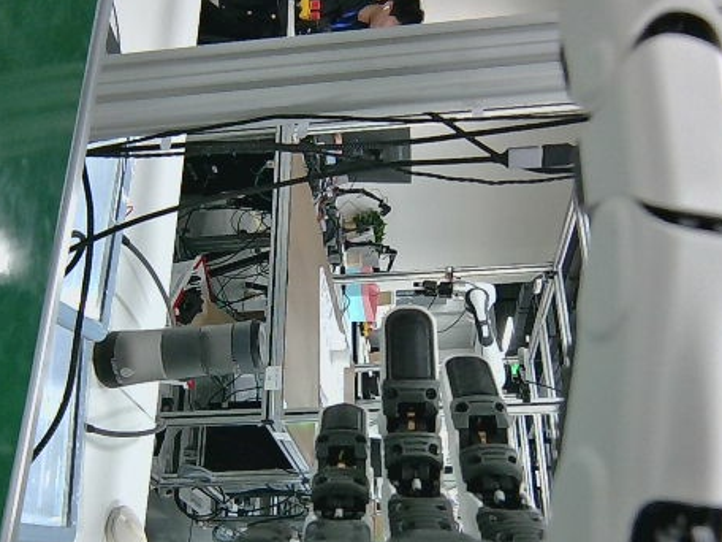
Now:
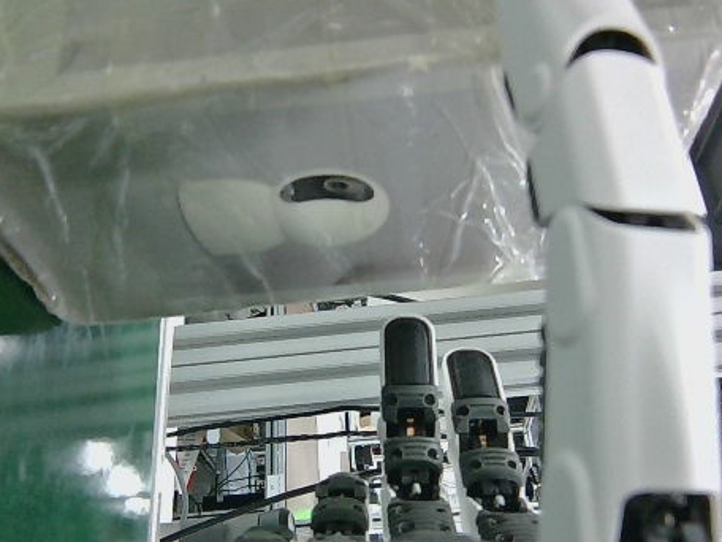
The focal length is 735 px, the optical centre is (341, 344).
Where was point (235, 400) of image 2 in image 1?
[180, 112]
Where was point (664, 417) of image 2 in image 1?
moved
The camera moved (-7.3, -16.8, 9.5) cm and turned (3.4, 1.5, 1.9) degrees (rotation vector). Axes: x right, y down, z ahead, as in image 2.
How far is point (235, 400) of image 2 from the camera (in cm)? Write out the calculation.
Match in image 1: (180, 112)
Lens distortion: small
Corrected for the turn = (180, 112) rotated by (-3.4, -1.5, -1.9) degrees = (156, 164)
Parallax in y = 164 - 400 = -236 px
Pixels from centre = 164 - 344 = -180 px
Depth = (focal length * move down - pixels from centre * move ahead) / parallax = (735 * (-16.8) - (-180) * 9.5) / (-236) = (-12348 - (-1710)) / (-236) = -10638 / (-236) = 45.1 cm
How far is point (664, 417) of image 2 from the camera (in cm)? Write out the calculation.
Match in image 1: it moved, so can't triangulate
Depth by eye ~ 7.9 cm
